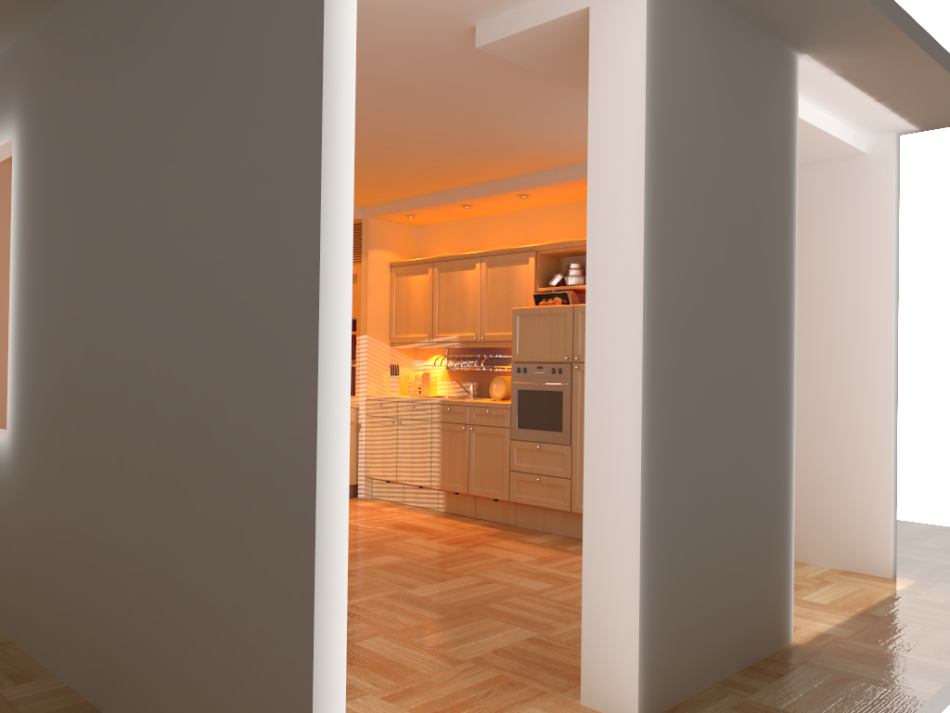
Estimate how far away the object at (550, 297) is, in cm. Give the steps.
Endpoints: (533, 298), (578, 297)
True size ~ 35.0 cm
Size in the image = sqrt((578 - 533)**2 + (298 - 297)**2) = 45 px
Focal length ~ 820 px
Distance = focal length * true size / size in the image = 820 * 35.0 / 45 = 637.8 cm
